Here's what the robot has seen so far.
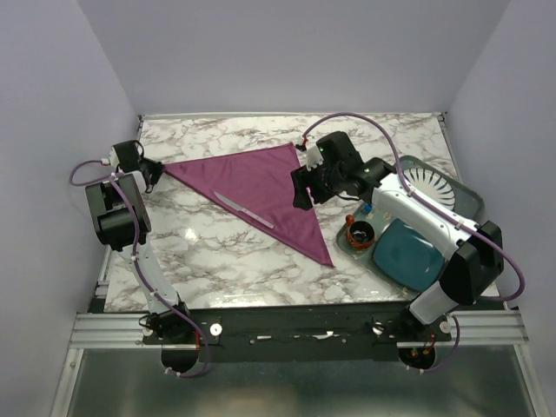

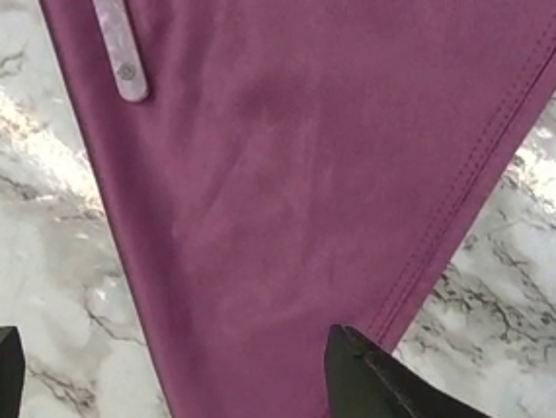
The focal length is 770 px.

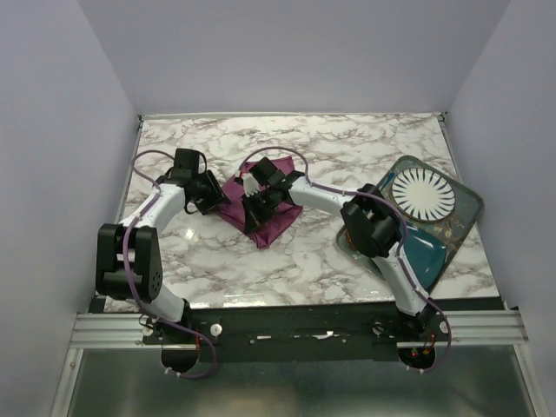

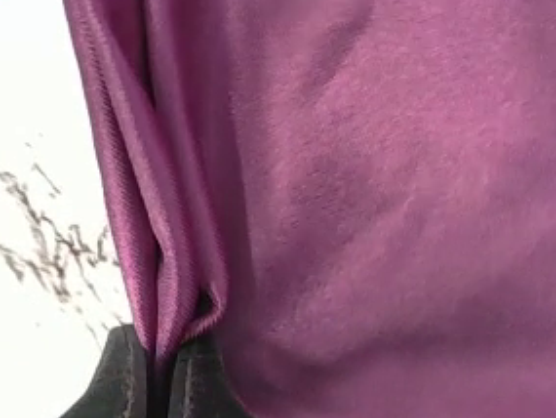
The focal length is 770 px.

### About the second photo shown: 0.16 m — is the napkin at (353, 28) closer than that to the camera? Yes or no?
no

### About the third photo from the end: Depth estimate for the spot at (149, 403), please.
around 0.331 m

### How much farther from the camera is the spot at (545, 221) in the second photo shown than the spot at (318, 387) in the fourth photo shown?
0.164 m

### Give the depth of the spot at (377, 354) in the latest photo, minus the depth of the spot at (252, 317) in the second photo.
-0.186 m

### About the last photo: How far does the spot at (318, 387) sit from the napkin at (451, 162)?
around 0.047 m

